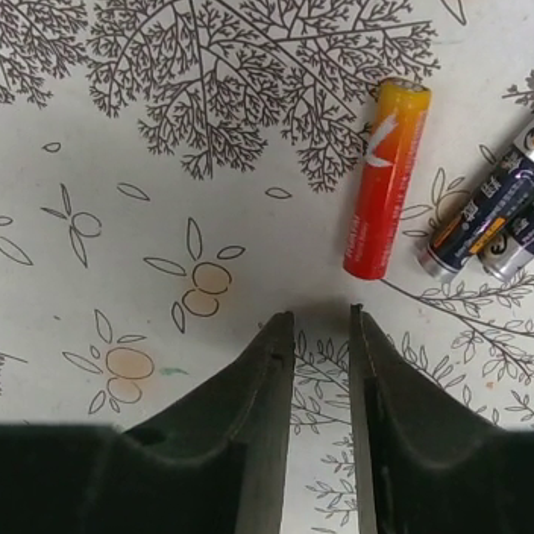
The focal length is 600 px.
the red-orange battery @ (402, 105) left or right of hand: Right.
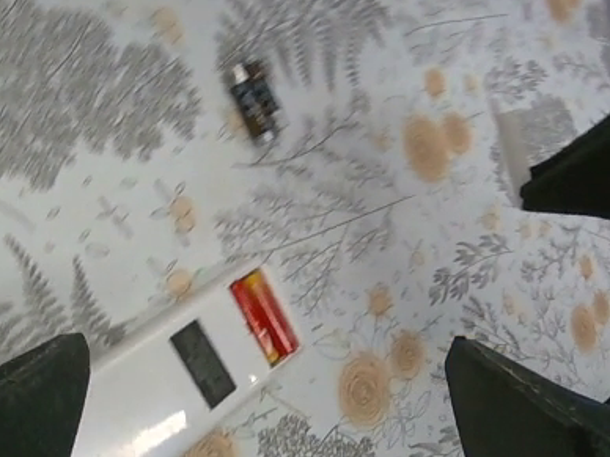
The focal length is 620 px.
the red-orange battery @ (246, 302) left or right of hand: Left.
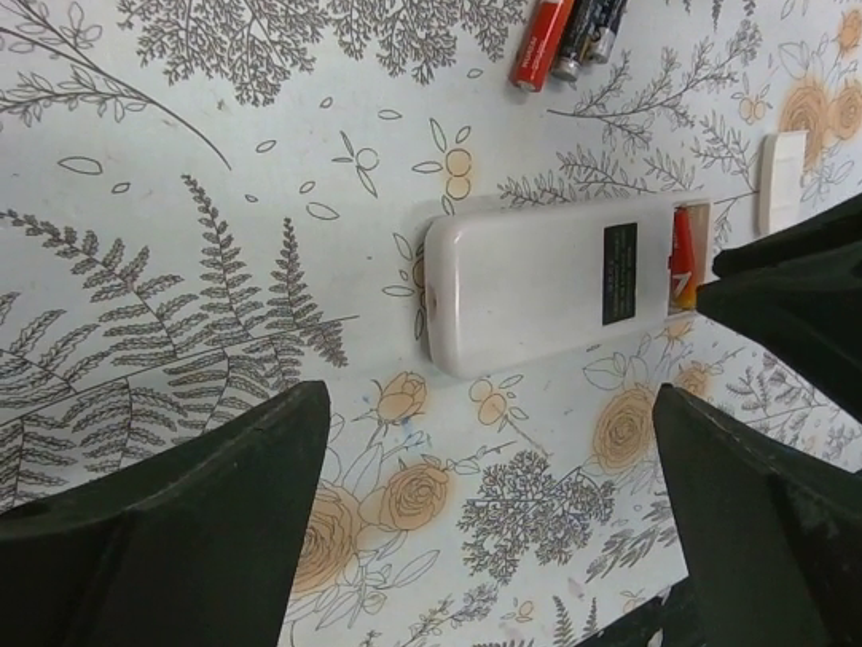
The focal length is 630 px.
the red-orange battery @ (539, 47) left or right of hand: Right.
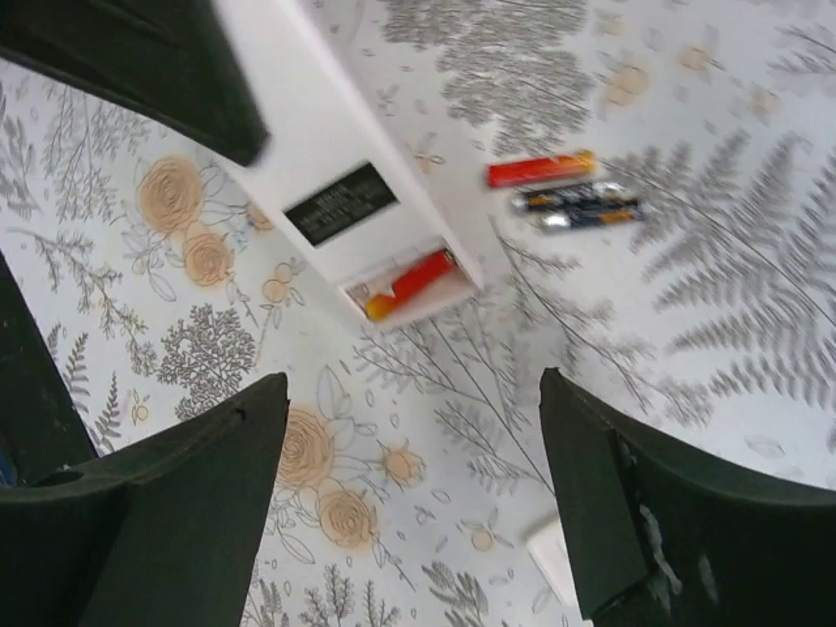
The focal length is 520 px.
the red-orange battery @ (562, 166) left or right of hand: Right.
